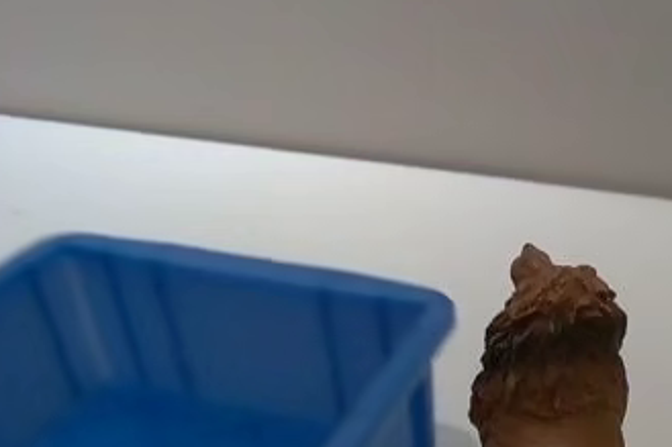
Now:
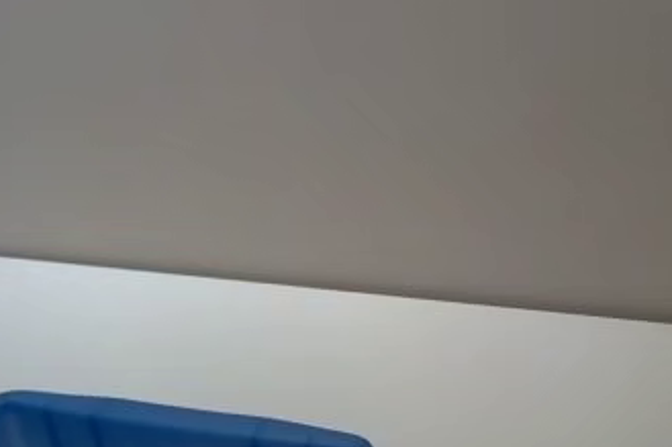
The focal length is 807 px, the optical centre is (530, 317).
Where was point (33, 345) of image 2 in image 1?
[95, 208]
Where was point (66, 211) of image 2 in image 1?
[126, 74]
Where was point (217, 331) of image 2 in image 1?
[281, 200]
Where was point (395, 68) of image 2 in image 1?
out of view
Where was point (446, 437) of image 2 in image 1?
hidden
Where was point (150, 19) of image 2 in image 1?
out of view
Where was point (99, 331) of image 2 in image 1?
[160, 196]
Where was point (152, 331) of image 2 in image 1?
[214, 198]
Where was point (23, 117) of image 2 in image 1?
out of view
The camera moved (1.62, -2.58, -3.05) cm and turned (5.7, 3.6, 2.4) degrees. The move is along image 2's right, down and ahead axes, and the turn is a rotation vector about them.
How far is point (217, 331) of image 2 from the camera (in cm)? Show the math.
Match in image 1: (281, 200)
Lens distortion: small
Without the rotation = (281, 200) rotated by (-5.7, -3.6, -2.4) degrees = (224, 291)
Shift in y = 291 - 331 = -40 px
Pixels from centre = 291 - 317 = -26 px
Depth = (focal length * move down - pixels from centre * move ahead) / shift = (807 * (-2.58) - (-26) * (-3.05)) / (-40) = (-2082.06 - 79.3) / (-40) = -2161.36 / (-40) = 54.0 cm
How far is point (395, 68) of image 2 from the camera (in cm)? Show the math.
Match in image 1: out of view, so can't triangulate
Estimated depth ~ 51.8 cm
